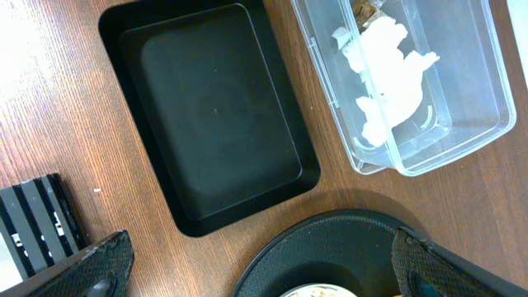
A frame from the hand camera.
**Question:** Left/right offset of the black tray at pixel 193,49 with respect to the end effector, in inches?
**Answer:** left: 3.6

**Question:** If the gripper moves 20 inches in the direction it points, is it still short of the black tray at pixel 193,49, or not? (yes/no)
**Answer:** no

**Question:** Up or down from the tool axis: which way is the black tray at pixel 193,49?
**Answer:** up

